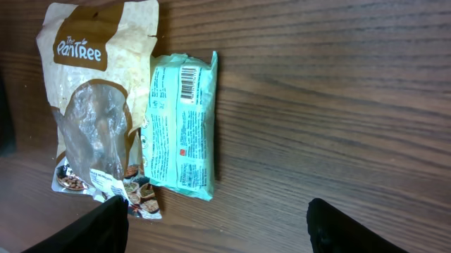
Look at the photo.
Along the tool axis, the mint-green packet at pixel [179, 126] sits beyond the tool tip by 10 centimeters.
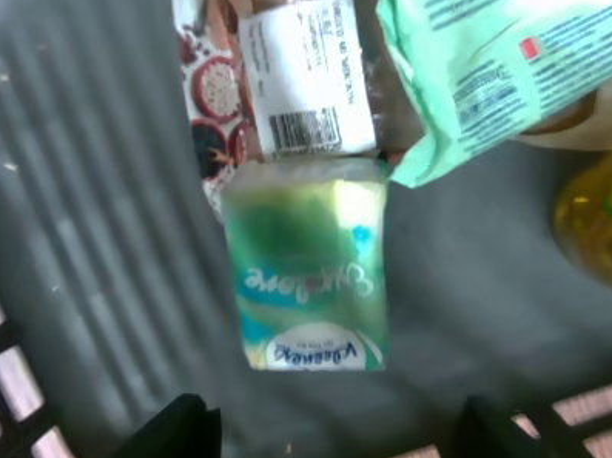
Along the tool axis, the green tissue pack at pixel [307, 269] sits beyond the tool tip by 7 centimeters.
